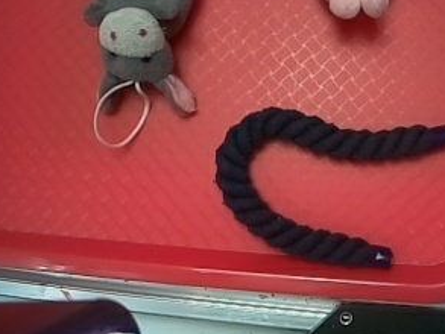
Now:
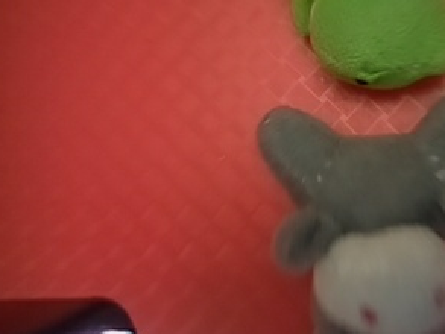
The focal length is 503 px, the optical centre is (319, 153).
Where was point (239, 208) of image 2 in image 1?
[84, 29]
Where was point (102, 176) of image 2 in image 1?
[18, 9]
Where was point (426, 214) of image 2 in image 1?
[148, 7]
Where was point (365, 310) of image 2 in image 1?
[111, 33]
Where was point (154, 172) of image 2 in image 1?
[45, 9]
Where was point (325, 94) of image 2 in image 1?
out of view
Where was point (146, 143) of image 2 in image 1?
out of view
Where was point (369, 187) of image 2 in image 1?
out of view
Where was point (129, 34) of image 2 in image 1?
out of view
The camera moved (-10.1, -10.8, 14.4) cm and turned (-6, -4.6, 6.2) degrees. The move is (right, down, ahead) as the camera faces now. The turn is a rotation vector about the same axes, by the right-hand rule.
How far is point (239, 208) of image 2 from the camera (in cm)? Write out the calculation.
Match in image 1: (84, 29)
Lens distortion: too large to triangulate
Depth by eye ≈ 15.4 cm
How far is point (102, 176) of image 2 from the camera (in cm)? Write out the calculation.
Match in image 1: (18, 9)
Lens distortion: too large to triangulate
Depth by eye ≈ 15.9 cm
